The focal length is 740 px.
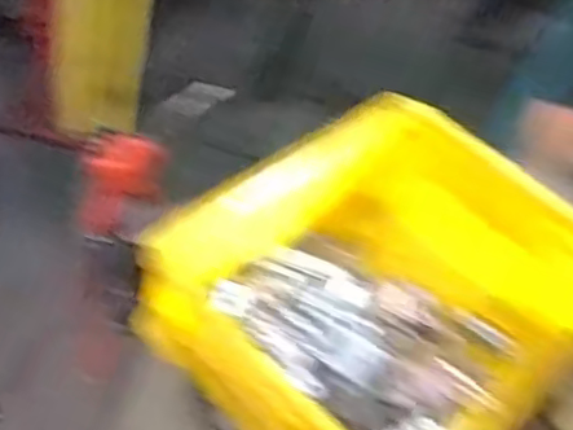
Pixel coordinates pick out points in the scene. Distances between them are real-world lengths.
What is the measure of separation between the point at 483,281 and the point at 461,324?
68 mm

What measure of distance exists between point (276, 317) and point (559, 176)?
28.05 inches

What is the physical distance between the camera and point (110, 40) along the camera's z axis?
65.5cm

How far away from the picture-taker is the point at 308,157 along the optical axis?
2.317 feet

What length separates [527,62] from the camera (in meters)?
1.930

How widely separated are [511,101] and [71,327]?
117.4 centimetres

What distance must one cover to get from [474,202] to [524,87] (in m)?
1.240

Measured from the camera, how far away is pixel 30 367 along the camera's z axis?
5.612ft

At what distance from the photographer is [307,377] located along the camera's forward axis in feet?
1.988

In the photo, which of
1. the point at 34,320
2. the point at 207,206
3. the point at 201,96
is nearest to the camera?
the point at 207,206

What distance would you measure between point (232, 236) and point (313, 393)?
0.522 ft

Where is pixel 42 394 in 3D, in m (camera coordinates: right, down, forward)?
(-0.587, 0.436, 1.701)

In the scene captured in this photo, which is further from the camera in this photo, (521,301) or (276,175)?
(521,301)

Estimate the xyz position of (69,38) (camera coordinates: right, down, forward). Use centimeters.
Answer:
(-19.5, -16.1, 65.0)

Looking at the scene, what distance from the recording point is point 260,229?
2.308ft

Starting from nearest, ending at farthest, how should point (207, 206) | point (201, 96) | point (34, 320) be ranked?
point (207, 206)
point (201, 96)
point (34, 320)

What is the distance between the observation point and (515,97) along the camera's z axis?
1.946 m

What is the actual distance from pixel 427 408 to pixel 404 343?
0.077m

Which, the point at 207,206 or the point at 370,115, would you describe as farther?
the point at 370,115

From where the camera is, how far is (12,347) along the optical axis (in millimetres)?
1711

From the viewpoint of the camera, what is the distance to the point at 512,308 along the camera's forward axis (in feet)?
2.520

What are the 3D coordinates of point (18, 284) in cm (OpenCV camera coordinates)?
(-65.4, 16.9, 172.5)

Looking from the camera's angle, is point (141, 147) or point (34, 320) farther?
point (34, 320)
